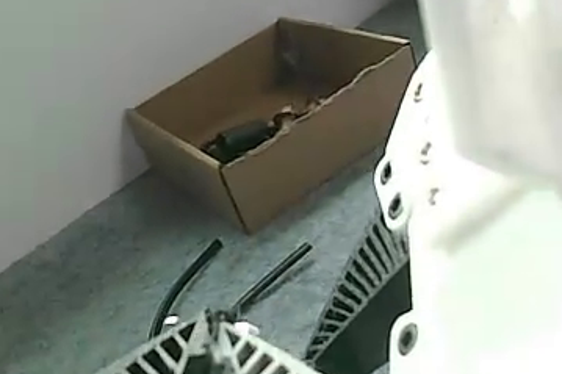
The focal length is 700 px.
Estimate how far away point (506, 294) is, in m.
0.105
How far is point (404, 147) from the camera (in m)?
0.141
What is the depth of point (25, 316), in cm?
44.5
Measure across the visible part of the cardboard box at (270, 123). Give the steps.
Real size ≈ 17.8 cm
Edges: (174, 182), (405, 41)
Size in pixels = sqrt((405 - 174)^2 + (182 - 41)^2) = 271 px
